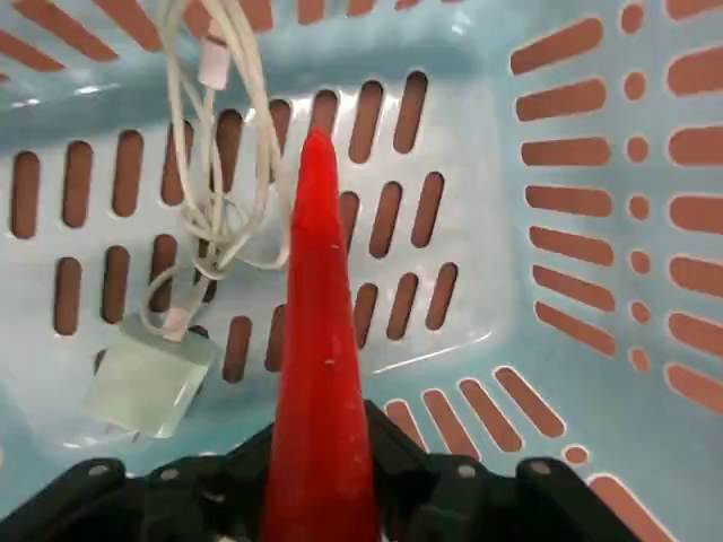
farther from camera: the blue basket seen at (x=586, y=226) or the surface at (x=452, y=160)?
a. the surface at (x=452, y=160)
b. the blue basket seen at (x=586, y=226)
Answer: a. the surface at (x=452, y=160)
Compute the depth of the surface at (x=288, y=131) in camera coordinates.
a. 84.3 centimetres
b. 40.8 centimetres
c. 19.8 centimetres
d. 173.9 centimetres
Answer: c. 19.8 centimetres
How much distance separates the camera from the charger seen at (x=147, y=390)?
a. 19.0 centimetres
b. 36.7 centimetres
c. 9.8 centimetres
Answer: a. 19.0 centimetres
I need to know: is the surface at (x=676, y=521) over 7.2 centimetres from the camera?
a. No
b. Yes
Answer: b. Yes
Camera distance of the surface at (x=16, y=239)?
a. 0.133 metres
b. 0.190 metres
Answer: b. 0.190 metres
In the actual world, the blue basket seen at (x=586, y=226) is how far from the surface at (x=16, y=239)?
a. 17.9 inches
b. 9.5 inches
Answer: b. 9.5 inches
